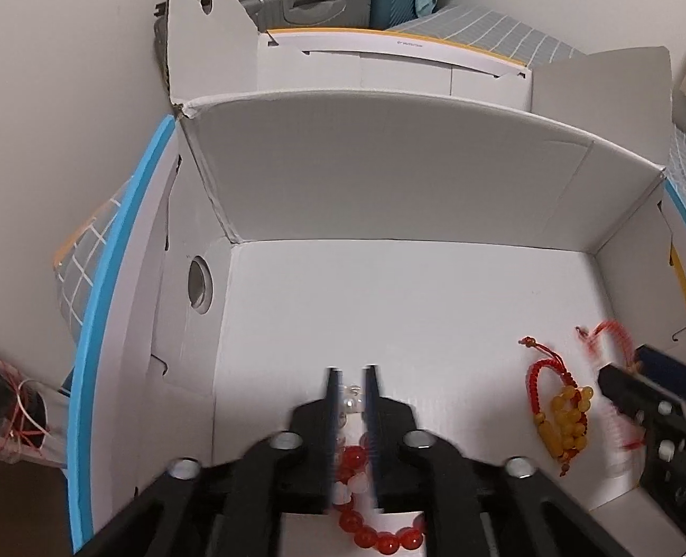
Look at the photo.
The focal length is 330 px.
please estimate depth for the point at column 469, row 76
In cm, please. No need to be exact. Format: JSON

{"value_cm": 32}

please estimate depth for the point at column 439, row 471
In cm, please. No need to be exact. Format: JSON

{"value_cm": 6}

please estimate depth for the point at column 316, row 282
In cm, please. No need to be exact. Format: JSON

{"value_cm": 22}

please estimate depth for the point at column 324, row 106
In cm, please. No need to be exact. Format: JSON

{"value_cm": 14}

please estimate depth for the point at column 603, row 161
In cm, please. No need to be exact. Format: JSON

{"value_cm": 15}

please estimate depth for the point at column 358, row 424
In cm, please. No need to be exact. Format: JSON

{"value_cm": 17}

